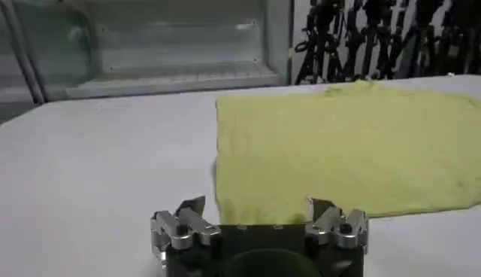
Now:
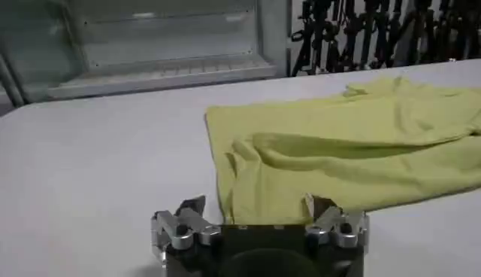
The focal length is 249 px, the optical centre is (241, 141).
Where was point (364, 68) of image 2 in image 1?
[365, 79]
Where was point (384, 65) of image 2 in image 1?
[386, 77]
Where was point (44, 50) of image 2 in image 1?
[65, 53]
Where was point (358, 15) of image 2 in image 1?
[359, 29]
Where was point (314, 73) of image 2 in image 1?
[315, 82]
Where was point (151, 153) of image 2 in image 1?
[156, 145]
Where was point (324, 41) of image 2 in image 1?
[326, 52]
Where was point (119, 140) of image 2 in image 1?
[130, 134]
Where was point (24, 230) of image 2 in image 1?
[52, 198]
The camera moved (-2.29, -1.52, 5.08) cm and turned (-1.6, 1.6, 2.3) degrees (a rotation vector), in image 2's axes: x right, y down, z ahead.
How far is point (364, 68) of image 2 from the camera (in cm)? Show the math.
Same point in image 1: (365, 79)
Lens distortion: small
Corrected for the turn = (365, 79) rotated by (1.6, -1.6, -2.3) degrees = (355, 68)
Shift in x = 355 - 364 = -9 px, too small to triangulate
Estimated depth ≈ 123.7 cm
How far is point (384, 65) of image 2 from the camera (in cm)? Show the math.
Same point in image 1: (386, 77)
Lens distortion: small
Corrected for the turn = (386, 77) rotated by (1.6, -1.6, -2.3) degrees = (375, 65)
Shift in x = 375 - 384 = -9 px, too small to triangulate
Estimated depth ≈ 132.4 cm
